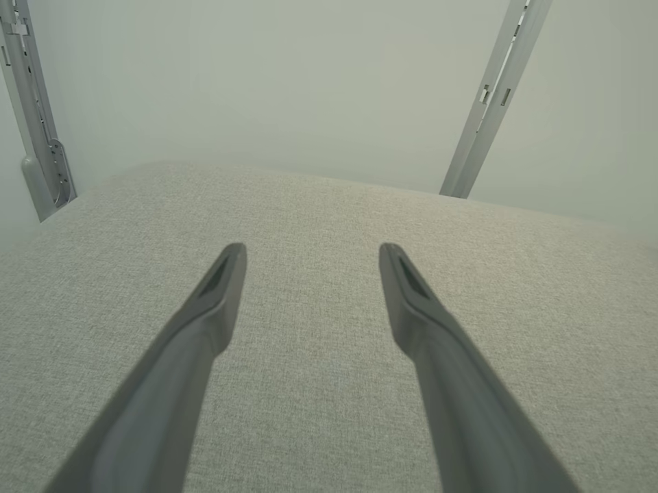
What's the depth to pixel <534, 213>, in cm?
52.6 centimetres
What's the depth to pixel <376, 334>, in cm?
27.0 centimetres
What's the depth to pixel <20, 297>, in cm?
24.1 centimetres
